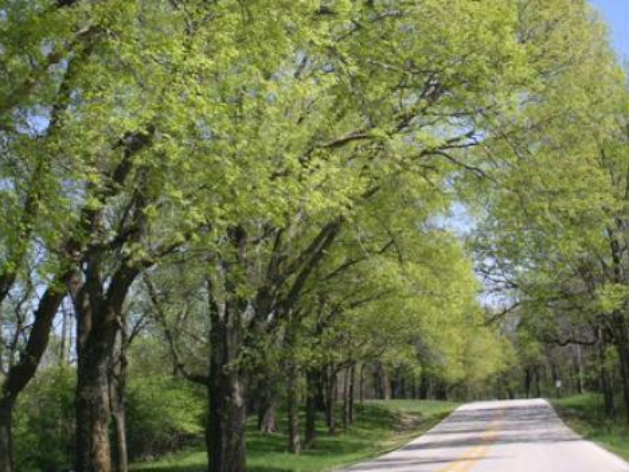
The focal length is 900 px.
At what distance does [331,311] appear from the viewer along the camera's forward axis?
102 feet

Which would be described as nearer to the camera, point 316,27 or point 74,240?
point 74,240

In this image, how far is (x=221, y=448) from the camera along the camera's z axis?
1905 cm

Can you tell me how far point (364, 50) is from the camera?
15.6m

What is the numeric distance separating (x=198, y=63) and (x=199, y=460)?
1014 inches

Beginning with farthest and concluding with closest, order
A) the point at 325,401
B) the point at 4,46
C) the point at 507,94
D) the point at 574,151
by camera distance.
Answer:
1. the point at 325,401
2. the point at 574,151
3. the point at 507,94
4. the point at 4,46

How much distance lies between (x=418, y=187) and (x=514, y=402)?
207 ft

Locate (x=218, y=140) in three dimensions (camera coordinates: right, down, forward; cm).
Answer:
(-121, -120, 1131)

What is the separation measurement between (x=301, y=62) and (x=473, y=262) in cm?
1471

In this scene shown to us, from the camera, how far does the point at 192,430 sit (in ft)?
107

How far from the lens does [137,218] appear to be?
12226 mm

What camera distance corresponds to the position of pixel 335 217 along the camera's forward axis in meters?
18.0

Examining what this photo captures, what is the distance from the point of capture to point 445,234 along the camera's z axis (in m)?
24.8

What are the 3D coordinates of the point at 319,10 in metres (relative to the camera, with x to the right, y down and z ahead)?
(0.07, -3.47, 13.90)

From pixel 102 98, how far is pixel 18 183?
1369 millimetres

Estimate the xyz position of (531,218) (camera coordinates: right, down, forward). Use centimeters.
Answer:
(412, -33, 1738)

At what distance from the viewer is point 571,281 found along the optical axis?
31.5 metres

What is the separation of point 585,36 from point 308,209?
9.42 m

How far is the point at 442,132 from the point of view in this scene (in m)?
18.5

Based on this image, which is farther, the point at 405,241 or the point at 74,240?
the point at 405,241

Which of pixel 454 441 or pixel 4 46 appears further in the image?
pixel 454 441

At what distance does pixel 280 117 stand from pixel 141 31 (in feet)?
13.6

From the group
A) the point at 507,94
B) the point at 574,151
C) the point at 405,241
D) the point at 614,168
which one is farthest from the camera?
the point at 614,168
